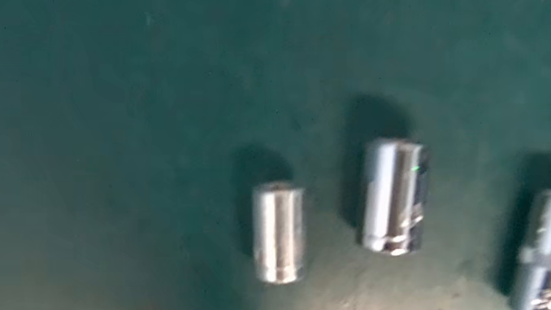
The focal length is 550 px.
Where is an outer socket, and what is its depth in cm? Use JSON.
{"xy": [393, 158], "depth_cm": 10.6}
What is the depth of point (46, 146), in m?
0.115
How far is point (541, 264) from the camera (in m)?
0.114
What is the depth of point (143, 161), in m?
0.116
